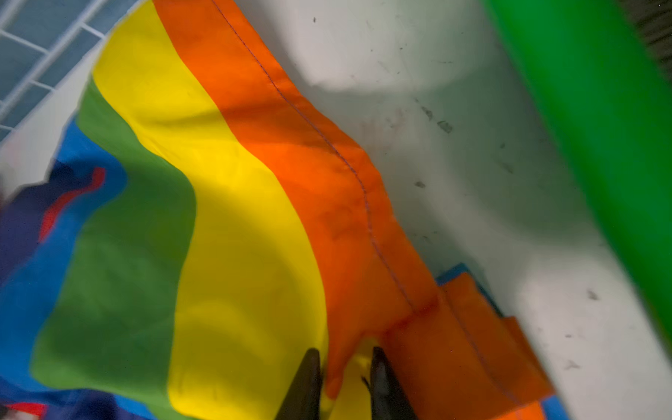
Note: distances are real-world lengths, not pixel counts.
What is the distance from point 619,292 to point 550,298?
24 millimetres

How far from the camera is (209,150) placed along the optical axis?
143 mm

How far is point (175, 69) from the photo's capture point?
0.158 meters

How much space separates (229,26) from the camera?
15.4 cm

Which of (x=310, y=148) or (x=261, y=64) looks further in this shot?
(x=261, y=64)

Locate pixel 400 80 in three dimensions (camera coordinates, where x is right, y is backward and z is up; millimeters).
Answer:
(39, -150, 72)

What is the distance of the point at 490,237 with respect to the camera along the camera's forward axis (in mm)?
127

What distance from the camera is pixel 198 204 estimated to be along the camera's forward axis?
152 mm

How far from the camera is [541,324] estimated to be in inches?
4.58

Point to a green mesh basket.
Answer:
(596, 138)

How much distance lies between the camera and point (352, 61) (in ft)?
0.535

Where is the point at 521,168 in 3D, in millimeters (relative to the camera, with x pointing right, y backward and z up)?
(92, -123, 19)

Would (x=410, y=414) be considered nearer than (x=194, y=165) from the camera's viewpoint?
Yes

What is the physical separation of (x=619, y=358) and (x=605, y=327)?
1.2 centimetres

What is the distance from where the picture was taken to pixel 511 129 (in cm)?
12.6

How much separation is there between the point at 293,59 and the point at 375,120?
0.078 m

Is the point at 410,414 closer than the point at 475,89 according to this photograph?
Yes

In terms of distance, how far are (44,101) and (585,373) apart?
0.593m
